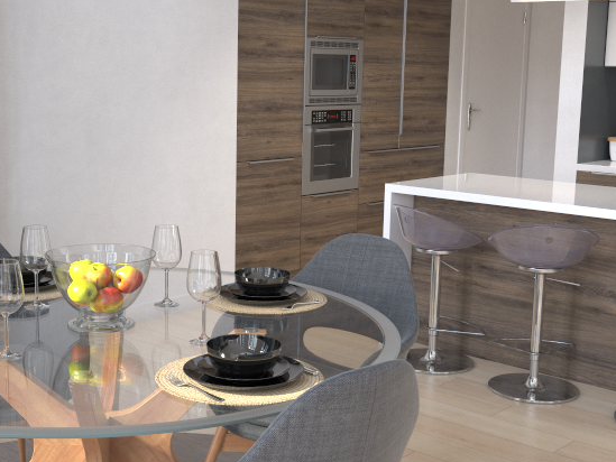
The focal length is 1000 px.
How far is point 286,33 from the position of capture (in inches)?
240

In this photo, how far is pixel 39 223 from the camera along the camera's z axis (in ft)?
16.1

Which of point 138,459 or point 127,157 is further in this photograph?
point 127,157

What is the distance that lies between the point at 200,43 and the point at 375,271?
2.80m

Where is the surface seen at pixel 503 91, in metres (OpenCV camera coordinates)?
(1.58, -1.13, 8.14)

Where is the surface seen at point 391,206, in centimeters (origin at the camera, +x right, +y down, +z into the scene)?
(41, -12, 502)

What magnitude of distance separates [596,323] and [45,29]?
2.95 meters

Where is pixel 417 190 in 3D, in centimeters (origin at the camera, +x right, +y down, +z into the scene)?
(54, -20, 490)

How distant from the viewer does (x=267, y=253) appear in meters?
6.22

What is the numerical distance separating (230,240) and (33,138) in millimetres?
1532

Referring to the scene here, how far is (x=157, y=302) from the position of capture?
108 inches

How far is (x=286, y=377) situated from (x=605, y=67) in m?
4.91

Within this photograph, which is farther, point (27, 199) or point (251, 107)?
point (251, 107)

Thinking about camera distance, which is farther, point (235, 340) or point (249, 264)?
point (249, 264)

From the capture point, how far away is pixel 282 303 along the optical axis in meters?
2.73

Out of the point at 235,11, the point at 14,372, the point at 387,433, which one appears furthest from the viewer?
the point at 235,11

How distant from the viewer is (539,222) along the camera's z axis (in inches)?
186

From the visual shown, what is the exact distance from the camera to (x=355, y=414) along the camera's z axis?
5.95 feet

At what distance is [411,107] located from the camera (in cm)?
720

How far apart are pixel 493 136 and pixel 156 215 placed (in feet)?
11.7

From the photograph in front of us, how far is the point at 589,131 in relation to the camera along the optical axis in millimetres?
6358

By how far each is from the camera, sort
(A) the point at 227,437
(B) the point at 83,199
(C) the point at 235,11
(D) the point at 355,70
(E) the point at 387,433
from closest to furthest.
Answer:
(E) the point at 387,433, (A) the point at 227,437, (B) the point at 83,199, (C) the point at 235,11, (D) the point at 355,70

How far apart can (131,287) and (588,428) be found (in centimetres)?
237
